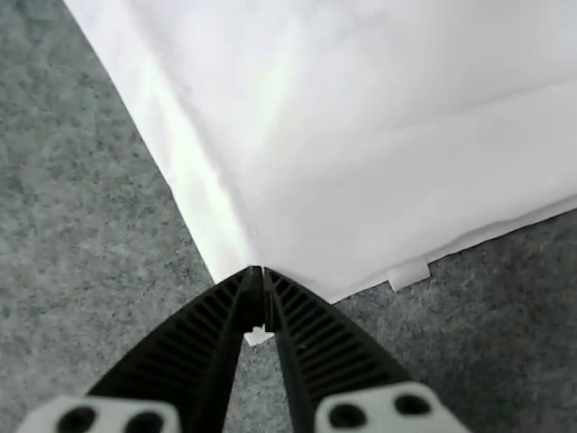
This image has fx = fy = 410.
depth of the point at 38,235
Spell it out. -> fifteen centimetres
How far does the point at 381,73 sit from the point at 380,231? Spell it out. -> five centimetres
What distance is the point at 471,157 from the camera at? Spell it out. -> fourteen centimetres
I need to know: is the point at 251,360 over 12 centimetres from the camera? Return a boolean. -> true
